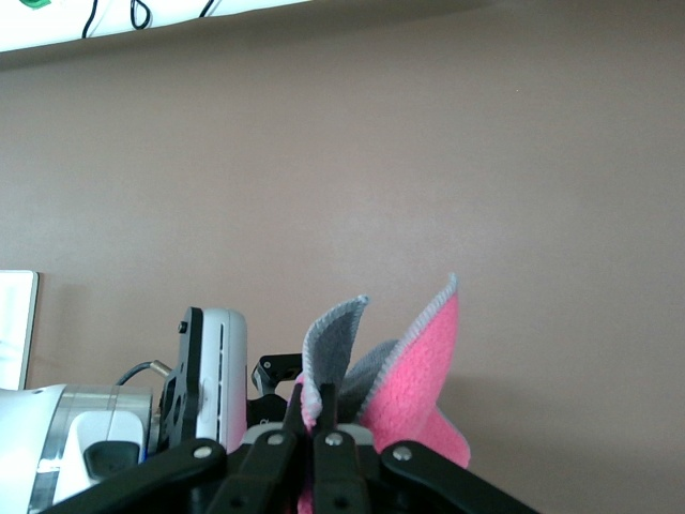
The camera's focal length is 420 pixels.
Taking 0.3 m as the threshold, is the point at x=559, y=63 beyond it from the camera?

Yes

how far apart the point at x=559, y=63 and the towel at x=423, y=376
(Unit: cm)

roughly 47.2 cm

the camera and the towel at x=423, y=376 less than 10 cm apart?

No

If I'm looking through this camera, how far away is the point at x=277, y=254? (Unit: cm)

It's 55.5 cm away.

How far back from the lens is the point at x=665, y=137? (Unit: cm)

Somewhere near 43.7 cm.

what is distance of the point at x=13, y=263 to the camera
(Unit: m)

Somewhere near 0.705 m.

